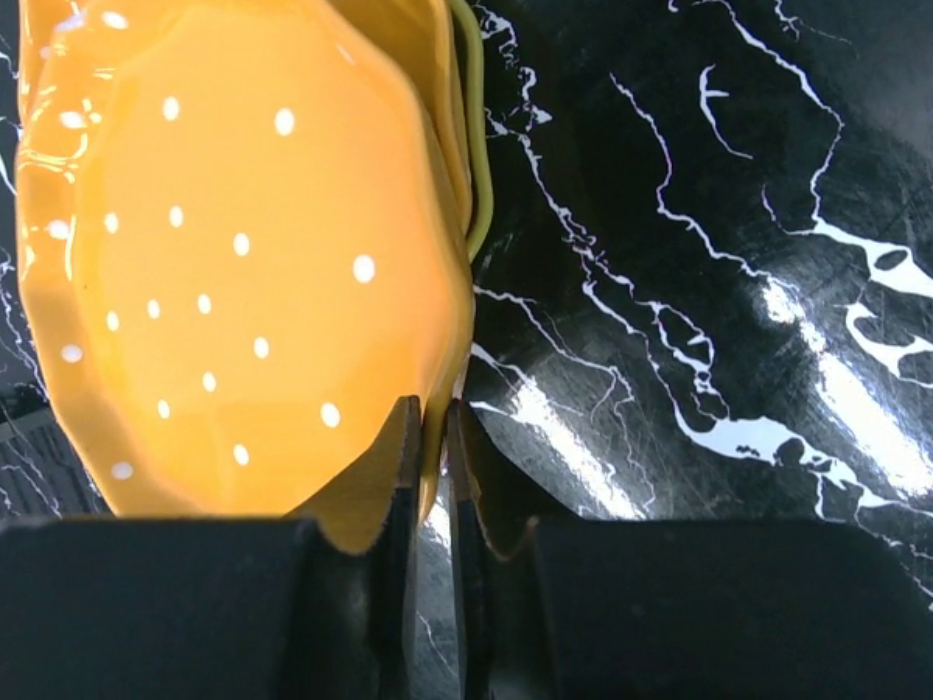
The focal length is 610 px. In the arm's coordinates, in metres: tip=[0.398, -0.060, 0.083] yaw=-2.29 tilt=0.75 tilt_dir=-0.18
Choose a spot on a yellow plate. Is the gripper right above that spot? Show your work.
Yellow plate: at (246, 273)
Where the gripper would land: (525, 344)
Offset right in the picture ≈ -0.075 m
Offset up in the picture ≈ 0.027 m
Picture right, in the arm's axes = (cos(yaw), sin(yaw)) = (cos(-2.29), sin(-2.29)) = (-0.659, -0.752)
Picture up, in the arm's axes = (-sin(yaw), cos(yaw)) = (0.752, -0.659)
Move = offset right × picture right + offset up × picture up = -0.075 × (-0.659, -0.752) + 0.027 × (0.752, -0.659) = (0.070, 0.039) m
Target = tip + move = (0.398, -0.060) + (0.070, 0.039) = (0.468, -0.021) m
Length of the move = √(0.070² + 0.039²) = 0.080 m
Lined up (within 0.02 m)? 0.080 ≥ 0.02, so no
